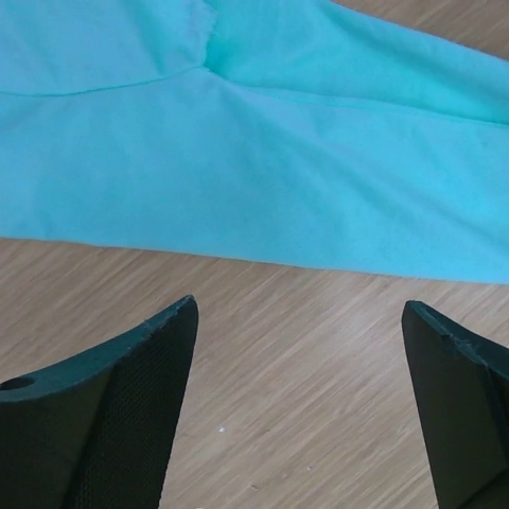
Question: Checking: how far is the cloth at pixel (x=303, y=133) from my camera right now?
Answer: roughly 313 mm

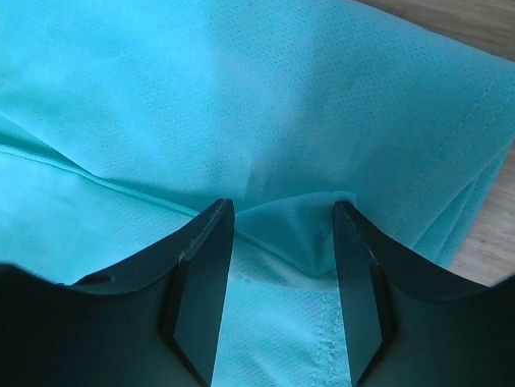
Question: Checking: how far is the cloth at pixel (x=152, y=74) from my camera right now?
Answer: roughly 154 mm

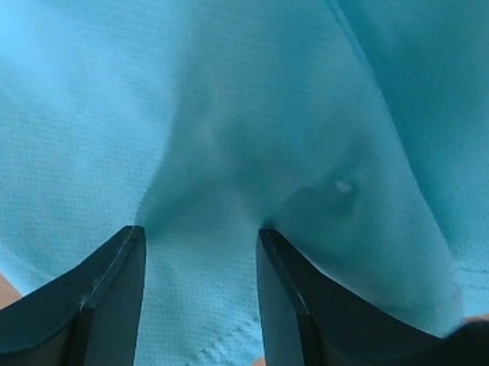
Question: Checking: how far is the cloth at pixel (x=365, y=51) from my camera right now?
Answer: roughly 114 mm

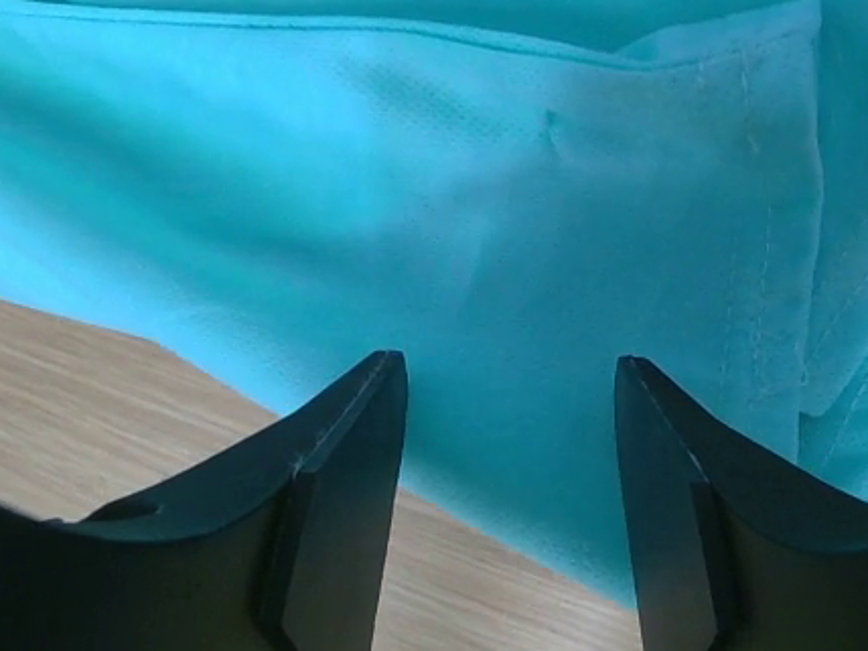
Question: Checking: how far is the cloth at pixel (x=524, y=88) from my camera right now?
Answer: roughly 155 mm

